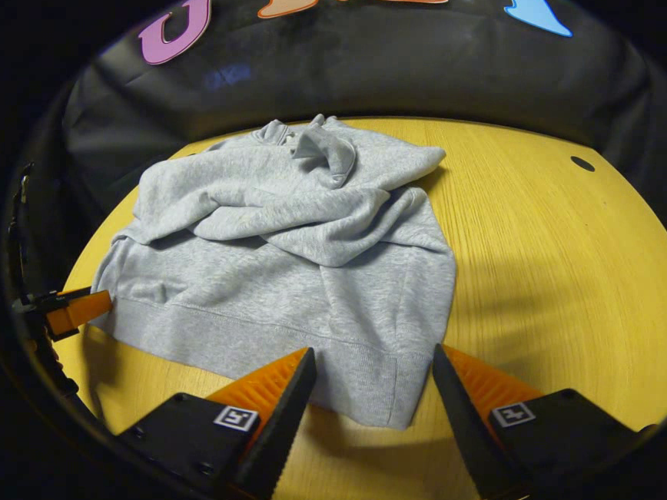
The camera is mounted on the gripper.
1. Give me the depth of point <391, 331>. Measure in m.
0.156 m.
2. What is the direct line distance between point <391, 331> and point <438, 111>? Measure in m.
0.494 m.
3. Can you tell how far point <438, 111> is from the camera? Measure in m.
0.405 m.
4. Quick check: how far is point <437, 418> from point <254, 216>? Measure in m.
0.228 m.
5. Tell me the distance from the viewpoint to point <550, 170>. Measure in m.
0.253 m.
